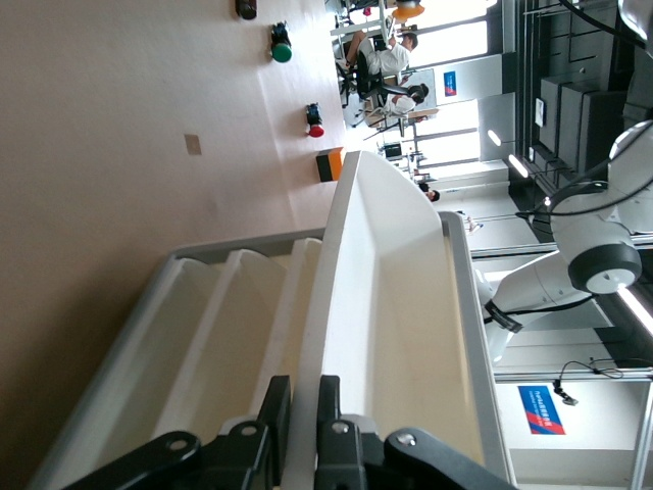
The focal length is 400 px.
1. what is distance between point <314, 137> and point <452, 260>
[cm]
73.4 centimetres
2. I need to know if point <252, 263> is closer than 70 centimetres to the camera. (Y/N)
Y
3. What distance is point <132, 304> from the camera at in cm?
34.5 centimetres
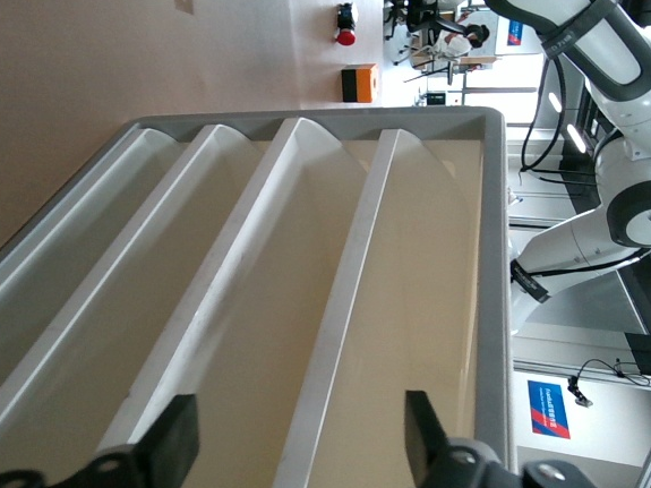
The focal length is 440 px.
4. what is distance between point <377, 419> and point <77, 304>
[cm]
15.8 centimetres
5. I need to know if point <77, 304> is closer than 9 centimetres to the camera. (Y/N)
N
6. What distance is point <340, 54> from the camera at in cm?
92.1 centimetres
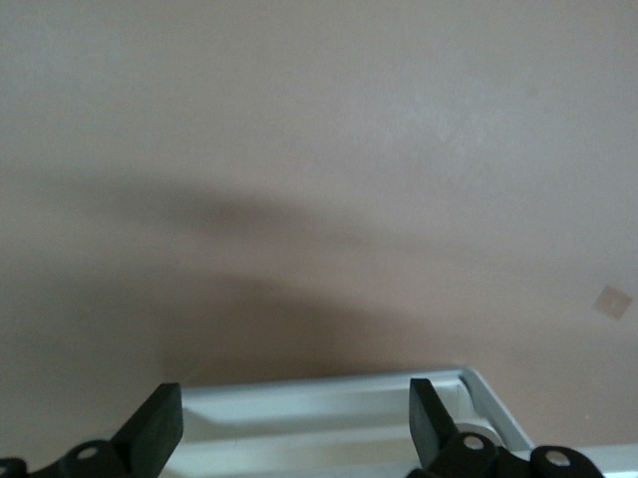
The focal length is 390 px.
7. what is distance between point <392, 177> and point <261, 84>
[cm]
12.5 centimetres
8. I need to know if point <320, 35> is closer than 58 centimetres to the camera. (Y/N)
Y
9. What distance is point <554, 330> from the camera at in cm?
34.2 centimetres
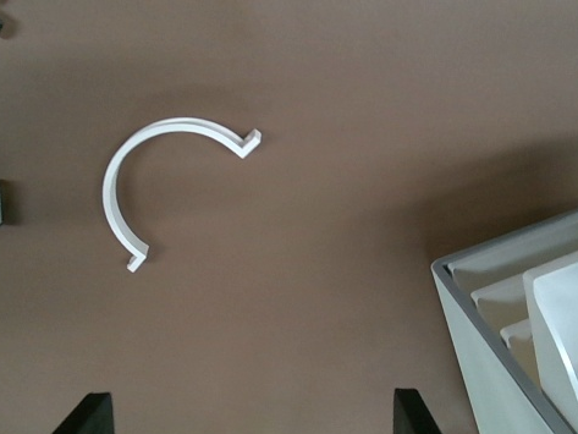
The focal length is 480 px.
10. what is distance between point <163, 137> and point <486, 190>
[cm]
35.2 centimetres
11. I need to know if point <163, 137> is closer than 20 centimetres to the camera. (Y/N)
N
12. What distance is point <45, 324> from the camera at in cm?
53.0 centimetres
